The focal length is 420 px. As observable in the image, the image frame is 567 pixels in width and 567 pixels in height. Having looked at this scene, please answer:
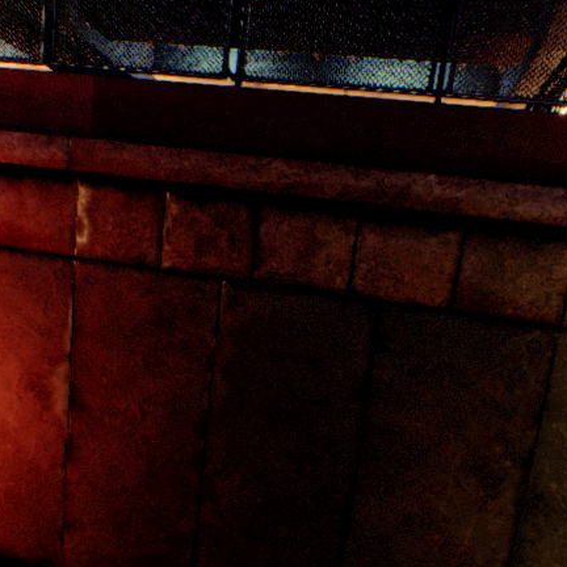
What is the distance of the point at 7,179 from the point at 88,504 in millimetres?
4538

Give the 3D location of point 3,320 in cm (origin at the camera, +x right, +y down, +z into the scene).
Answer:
(-381, 56, 626)

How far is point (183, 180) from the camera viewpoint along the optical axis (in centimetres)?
529

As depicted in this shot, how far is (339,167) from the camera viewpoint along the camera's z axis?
4.80 meters

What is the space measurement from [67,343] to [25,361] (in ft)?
2.41

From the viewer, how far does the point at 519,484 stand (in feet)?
14.7

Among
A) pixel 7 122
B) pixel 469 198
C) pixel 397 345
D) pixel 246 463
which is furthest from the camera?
pixel 7 122

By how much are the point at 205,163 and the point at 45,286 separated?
9.28 ft

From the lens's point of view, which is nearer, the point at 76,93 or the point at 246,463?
the point at 246,463

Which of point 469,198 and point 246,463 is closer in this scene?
point 469,198

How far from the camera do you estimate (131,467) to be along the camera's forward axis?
229 inches

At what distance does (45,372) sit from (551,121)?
7106 millimetres

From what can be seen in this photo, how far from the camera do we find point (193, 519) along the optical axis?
18.4ft

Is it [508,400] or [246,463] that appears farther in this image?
[246,463]

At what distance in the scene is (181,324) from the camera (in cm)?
558

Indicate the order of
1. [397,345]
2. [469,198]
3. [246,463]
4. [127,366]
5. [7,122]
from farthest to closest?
1. [7,122]
2. [127,366]
3. [246,463]
4. [397,345]
5. [469,198]

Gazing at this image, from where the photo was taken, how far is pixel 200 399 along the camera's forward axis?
553 centimetres

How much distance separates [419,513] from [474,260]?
3.17m

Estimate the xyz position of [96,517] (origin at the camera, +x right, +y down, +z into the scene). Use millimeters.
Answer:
(-2620, 3342, 5974)

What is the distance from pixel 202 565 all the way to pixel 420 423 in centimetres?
361

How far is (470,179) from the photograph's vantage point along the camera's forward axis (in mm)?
4449

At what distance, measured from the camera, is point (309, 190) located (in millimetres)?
4894

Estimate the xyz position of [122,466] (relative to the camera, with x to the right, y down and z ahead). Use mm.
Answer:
(-2184, 2546, 5842)
